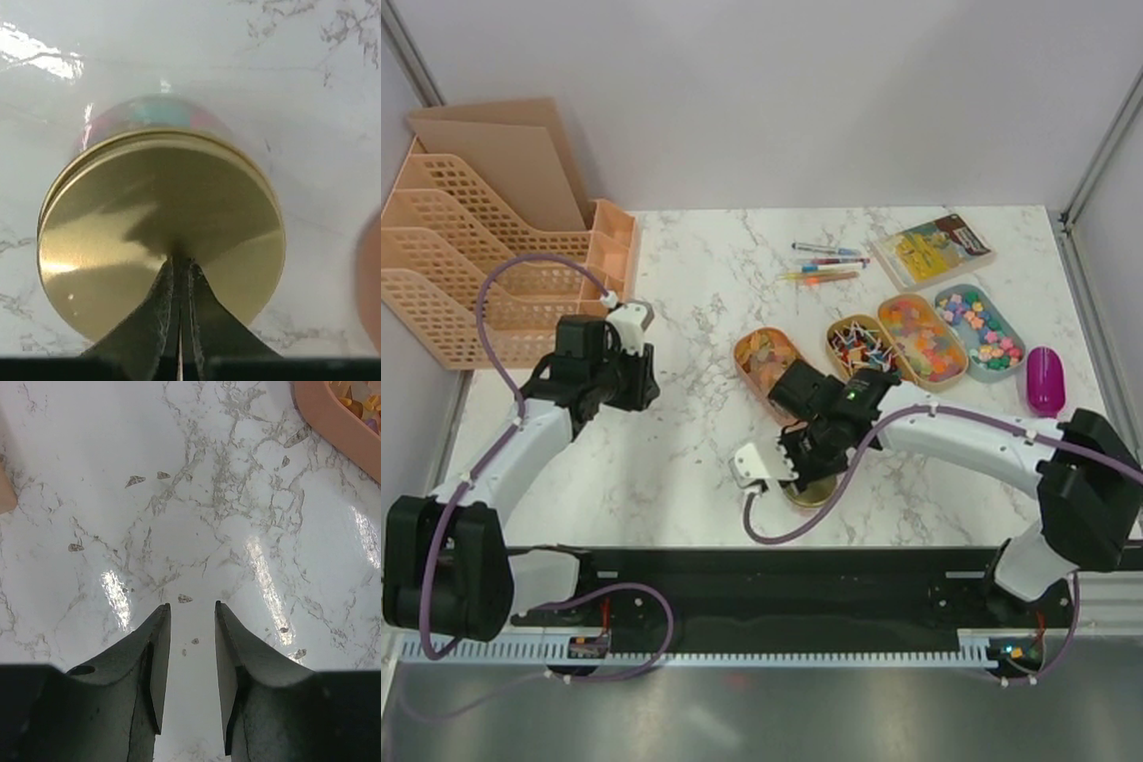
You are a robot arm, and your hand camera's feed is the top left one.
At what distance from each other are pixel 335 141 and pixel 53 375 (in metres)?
0.201

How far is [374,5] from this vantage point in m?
0.192

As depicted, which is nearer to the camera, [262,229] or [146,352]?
[146,352]

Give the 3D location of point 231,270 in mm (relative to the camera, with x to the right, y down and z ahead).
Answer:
(13, 27, 154)

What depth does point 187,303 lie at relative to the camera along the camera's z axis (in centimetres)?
10.6

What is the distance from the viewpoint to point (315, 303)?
0.841ft

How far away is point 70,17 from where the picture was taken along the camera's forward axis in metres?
0.181

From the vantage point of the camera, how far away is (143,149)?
0.444 feet

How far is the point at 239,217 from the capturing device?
0.482 feet

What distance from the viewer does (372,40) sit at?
0.650ft

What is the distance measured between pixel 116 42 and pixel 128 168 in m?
0.072

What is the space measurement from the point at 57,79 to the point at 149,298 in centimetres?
11.6

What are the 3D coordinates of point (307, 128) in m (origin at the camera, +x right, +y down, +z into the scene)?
(0.052, -0.028, 0.211)

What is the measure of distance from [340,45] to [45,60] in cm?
12.0

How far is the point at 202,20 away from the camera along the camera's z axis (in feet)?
0.613

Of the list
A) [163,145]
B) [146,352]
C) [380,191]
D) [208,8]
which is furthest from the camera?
[380,191]

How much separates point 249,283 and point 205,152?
0.163 ft

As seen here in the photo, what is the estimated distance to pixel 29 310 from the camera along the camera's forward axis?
0.775 feet

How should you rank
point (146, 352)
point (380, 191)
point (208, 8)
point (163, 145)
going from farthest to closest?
1. point (380, 191)
2. point (208, 8)
3. point (163, 145)
4. point (146, 352)

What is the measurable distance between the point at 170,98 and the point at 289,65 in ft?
0.171

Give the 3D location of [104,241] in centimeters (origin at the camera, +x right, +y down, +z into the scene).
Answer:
(-2.7, 1.6, 14.6)

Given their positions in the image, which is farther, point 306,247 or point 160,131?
point 306,247

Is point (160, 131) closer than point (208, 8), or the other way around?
point (160, 131)
